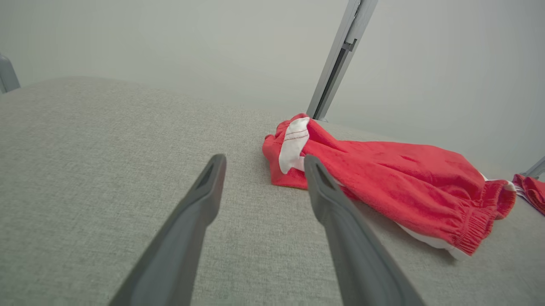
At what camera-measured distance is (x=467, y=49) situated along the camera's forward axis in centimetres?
60.7

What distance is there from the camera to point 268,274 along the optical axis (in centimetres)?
15.3

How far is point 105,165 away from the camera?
0.649ft

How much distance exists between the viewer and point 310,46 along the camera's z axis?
59.8 cm

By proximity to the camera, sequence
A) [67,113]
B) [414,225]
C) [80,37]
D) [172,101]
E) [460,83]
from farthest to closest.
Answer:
[460,83] > [80,37] > [172,101] > [67,113] > [414,225]

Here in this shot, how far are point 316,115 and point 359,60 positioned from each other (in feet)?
0.713

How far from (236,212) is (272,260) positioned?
0.168 feet

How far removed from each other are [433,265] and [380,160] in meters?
0.115

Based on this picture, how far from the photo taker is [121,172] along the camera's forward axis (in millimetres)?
195

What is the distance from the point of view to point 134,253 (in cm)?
14.4

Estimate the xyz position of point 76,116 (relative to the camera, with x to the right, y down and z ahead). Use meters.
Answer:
(-0.246, -0.037, 0.249)

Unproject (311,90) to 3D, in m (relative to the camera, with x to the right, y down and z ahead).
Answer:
(0.129, -0.183, 0.674)

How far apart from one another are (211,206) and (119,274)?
114mm

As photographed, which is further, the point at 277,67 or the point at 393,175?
the point at 277,67

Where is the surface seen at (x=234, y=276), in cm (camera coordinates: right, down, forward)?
(-2.7, 9.4, 14.7)

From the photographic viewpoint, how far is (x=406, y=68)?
0.640 metres

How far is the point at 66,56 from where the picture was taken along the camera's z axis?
584 mm

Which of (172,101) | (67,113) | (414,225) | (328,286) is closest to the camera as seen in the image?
(328,286)

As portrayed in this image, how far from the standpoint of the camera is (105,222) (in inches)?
6.12

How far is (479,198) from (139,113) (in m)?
0.447

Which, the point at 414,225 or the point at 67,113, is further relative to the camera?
the point at 67,113

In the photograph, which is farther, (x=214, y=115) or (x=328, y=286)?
(x=214, y=115)

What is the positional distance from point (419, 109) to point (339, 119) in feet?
0.918
